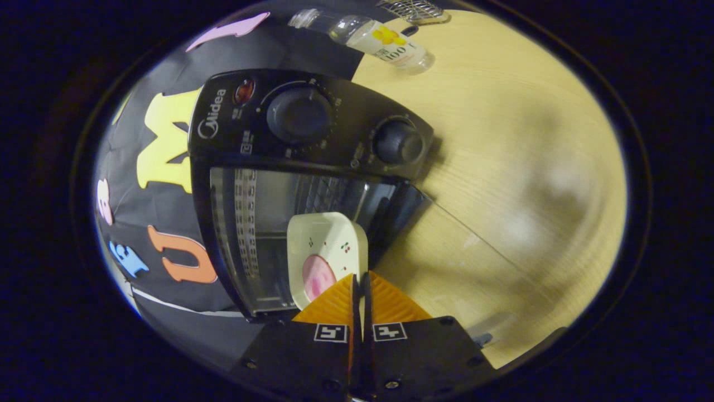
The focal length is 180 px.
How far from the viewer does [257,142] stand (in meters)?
0.083

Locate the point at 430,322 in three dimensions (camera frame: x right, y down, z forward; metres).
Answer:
(0.034, 0.062, 0.061)

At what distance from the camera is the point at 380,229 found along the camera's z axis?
0.629 ft

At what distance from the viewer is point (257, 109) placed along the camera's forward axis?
7.1 centimetres

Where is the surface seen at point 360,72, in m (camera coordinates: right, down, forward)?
(0.006, -0.338, 0.294)

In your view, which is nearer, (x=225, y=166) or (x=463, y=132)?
(x=225, y=166)

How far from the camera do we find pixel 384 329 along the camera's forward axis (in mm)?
60

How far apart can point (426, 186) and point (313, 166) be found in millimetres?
125

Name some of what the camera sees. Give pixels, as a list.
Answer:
- square plate (329,251)

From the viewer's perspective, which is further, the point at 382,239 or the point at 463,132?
the point at 382,239

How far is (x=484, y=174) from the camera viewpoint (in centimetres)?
12.3

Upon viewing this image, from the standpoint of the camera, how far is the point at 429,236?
192 millimetres

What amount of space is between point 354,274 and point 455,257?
0.111m

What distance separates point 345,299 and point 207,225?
0.407 feet

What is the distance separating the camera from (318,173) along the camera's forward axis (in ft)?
0.385

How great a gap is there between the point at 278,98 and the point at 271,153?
0.120 ft

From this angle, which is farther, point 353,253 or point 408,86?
point 408,86

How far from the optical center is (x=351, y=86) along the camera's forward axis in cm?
8.6
